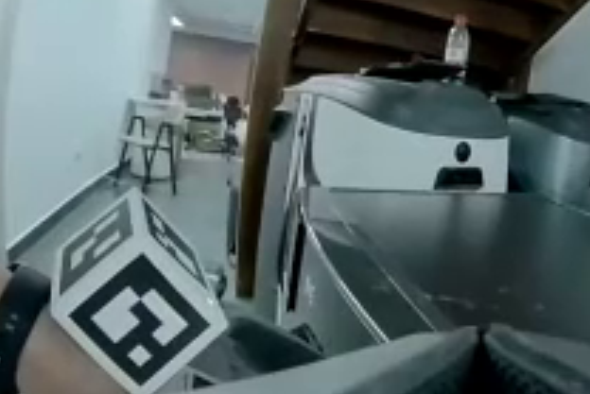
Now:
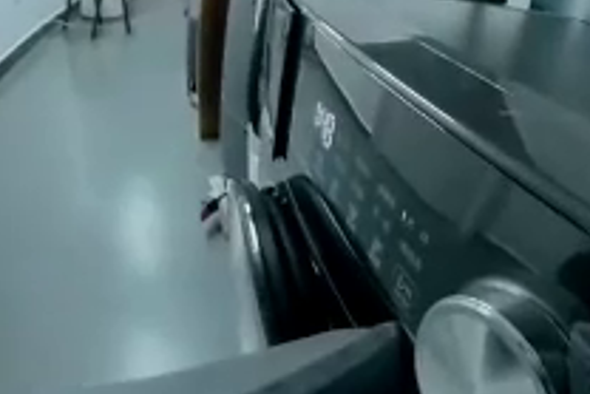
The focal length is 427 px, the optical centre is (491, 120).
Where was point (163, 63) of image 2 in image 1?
[205, 223]
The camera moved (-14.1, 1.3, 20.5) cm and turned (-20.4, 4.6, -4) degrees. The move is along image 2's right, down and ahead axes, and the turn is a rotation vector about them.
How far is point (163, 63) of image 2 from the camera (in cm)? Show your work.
Same point in image 1: (205, 223)
Lens distortion: too large to triangulate
Depth by eye ≈ 237.2 cm
